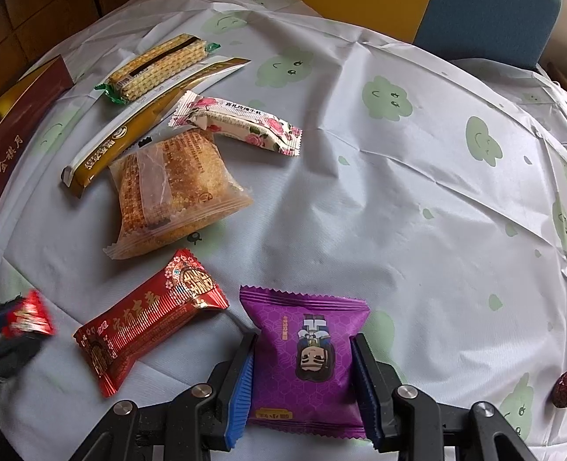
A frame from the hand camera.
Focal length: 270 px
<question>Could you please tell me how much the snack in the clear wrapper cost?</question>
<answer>I'm sorry, but the photo doesn't show its price.</answer>
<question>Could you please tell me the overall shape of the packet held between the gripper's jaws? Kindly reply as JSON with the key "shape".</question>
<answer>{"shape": "rectangular"}</answer>
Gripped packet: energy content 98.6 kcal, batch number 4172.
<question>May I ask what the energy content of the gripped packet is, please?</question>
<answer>It is 98.6 kcal.</answer>
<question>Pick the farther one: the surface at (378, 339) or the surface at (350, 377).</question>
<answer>the surface at (378, 339)</answer>
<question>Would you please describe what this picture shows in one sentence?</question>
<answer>A black gripper holds a wrapped packet over a pale, wrinkled cloth with green cartoon shapes, with several other wrapped snacks lying to the left.</answer>
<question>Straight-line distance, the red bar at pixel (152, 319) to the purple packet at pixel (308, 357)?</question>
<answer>about 2.7 inches</answer>
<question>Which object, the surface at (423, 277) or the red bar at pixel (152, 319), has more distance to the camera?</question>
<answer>the surface at (423, 277)</answer>
